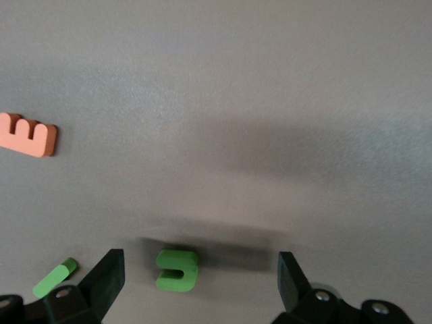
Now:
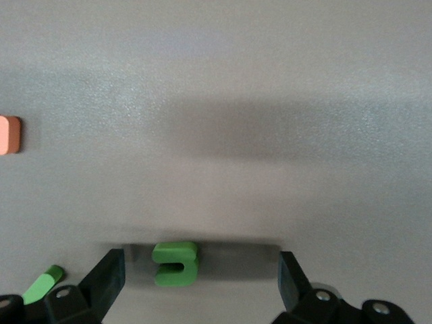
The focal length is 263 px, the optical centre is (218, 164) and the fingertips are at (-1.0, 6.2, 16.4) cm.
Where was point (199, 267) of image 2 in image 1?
[198, 275]
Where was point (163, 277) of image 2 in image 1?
[164, 282]
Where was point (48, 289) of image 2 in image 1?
[57, 282]
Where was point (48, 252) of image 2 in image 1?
[67, 246]
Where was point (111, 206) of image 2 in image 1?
[125, 211]
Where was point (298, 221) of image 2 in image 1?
[300, 233]
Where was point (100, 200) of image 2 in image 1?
[116, 205]
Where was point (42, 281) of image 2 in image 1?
[58, 271]
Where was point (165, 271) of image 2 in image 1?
[166, 276]
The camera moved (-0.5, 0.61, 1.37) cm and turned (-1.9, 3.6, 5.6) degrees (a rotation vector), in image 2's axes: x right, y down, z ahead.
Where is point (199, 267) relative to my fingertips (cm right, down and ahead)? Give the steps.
In image 1: (198, 275)
Lens distortion: small
Without the rotation = (198, 275) rotated by (1.9, -3.6, -5.6) degrees = (192, 268)
Parallax in x = 192 - 199 = -7 px, too small to triangulate
Estimated depth: about 15.2 cm
Right of the camera = (x - centre x) * depth / focal length = (199 - 218) * 15.2 / 263 = -1.1 cm
Down from the camera = (y - centre y) * depth / focal length = (267 - 164) * 15.2 / 263 = 6.0 cm
Offset = (right, down, depth) - fingertips = (-1.1, 6.0, 15.2) - (-1.0, 6.2, 16.4) = (-0.1, -0.2, -1.2) cm
If I closed now, would that point be between the fingertips? yes
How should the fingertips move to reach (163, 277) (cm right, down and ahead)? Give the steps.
In image 1: (164, 282)
Lens distortion: small
Without the rotation = (164, 282) rotated by (1.9, -3.6, -5.6) degrees = (159, 279)
Parallax in x = 159 - 163 = -4 px, too small to triangulate
Estimated depth: about 14.5 cm
Right of the camera = (x - centre x) * depth / focal length = (163 - 218) * 14.5 / 263 = -3.0 cm
Down from the camera = (y - centre y) * depth / focal length = (277 - 164) * 14.5 / 263 = 6.2 cm
Offset = (right, down, depth) - fingertips = (-3.0, 6.2, 14.5) - (-1.0, 6.2, 16.4) = (-2.0, 0.0, -1.9) cm
If I closed now, would that point be between the fingertips? maybe
